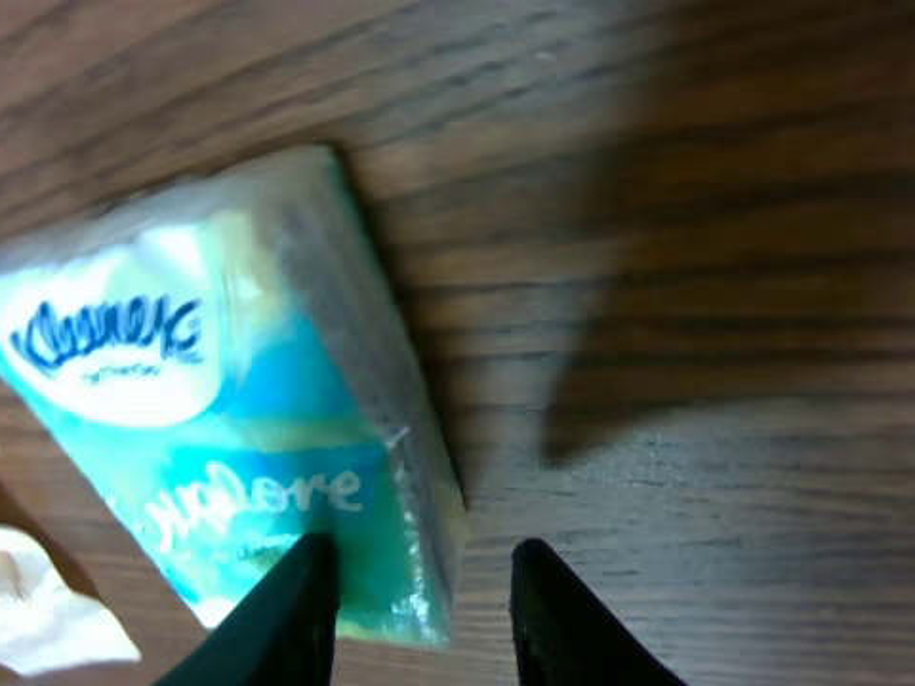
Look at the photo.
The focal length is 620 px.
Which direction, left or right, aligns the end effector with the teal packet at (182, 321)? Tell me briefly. Left, as far as I can tell.
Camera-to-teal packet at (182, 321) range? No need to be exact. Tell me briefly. Estimated at 7 centimeters.
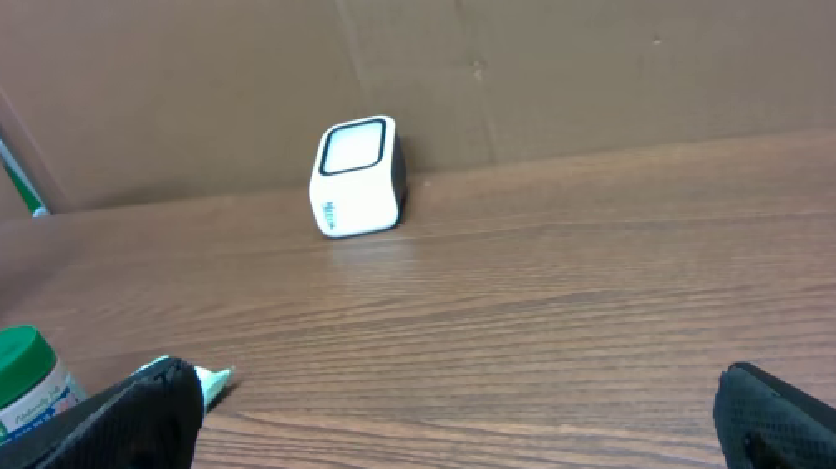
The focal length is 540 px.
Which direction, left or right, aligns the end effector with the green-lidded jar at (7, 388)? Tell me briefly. Left, as far as I can tell.
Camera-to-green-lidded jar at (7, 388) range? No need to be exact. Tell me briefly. Estimated at 33 centimeters.
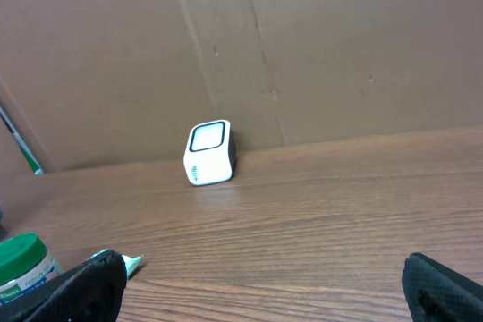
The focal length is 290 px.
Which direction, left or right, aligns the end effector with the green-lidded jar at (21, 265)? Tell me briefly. Left, as far as I can tell.
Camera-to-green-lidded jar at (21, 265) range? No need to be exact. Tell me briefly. Estimated at 33 centimeters.
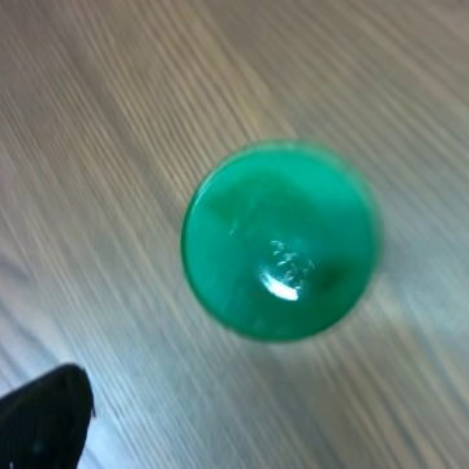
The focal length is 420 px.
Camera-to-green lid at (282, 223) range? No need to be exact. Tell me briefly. Estimated at 13 centimeters.
